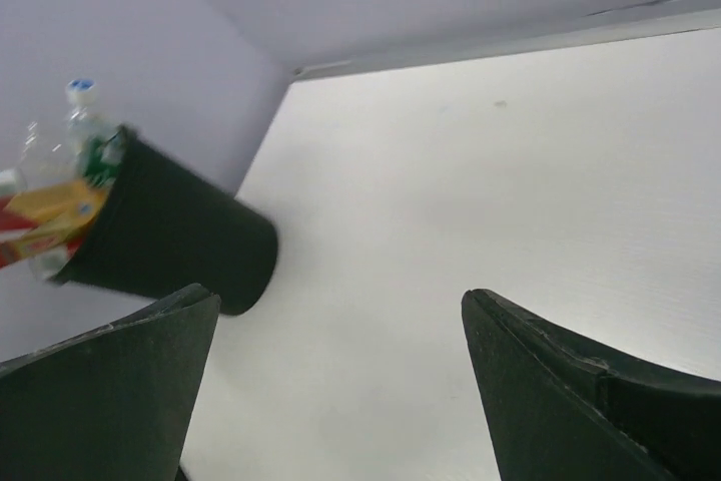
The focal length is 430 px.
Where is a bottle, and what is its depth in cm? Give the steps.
Position in the image: (96, 145)
Opposite edges: (76, 80), (109, 187)
Apparent size = √((109 - 76)² + (187 - 80)²) = 112 px
Actual size ≈ 14.6 cm
Depth = focal length × actual size / apparent size = 430 × 14.6 / 112 = 56.1 cm
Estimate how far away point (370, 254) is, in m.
0.563
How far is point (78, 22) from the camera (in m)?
0.711
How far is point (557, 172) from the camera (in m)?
0.427
